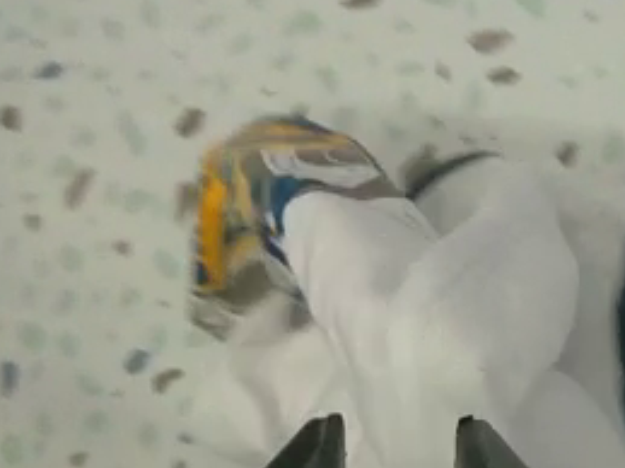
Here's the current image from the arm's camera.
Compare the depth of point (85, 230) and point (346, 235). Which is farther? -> point (85, 230)
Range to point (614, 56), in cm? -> 44.3
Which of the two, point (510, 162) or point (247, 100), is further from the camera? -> point (247, 100)
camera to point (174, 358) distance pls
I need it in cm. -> 51.4
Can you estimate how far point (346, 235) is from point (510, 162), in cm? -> 18.1
